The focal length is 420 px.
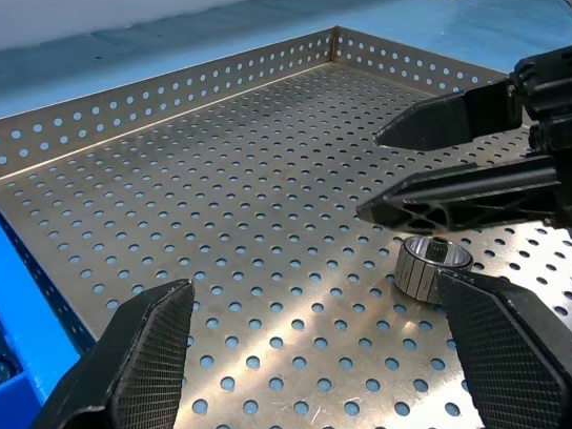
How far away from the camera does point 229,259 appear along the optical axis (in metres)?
0.24

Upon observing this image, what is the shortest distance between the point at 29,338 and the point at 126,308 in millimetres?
66

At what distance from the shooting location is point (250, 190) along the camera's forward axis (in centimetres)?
28.9

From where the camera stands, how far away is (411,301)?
0.22 metres

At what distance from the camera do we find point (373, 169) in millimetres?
317

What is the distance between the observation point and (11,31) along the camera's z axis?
1.625 feet

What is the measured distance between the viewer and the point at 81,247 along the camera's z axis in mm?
240

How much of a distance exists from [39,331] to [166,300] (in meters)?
0.07

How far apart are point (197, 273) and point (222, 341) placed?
0.05 meters

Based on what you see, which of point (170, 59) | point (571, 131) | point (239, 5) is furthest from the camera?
point (239, 5)

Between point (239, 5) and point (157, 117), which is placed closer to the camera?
point (157, 117)

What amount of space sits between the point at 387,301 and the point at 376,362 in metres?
0.04

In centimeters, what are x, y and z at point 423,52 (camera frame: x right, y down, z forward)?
(13.8, -16.4, 42.3)

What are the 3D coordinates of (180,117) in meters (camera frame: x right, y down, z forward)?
(-0.095, -0.087, 0.373)

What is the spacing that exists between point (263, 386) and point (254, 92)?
1.038ft

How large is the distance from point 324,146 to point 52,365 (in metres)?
0.27

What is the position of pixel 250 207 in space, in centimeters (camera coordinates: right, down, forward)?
(-2.3, -0.4, 27.5)

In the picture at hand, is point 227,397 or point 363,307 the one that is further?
point 363,307

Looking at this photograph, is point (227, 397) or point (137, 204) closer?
point (227, 397)

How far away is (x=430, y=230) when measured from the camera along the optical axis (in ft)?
0.63

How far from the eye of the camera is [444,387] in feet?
0.59

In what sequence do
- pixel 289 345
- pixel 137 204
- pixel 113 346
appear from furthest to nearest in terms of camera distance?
pixel 137 204 > pixel 289 345 > pixel 113 346

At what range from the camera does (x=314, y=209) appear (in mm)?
276
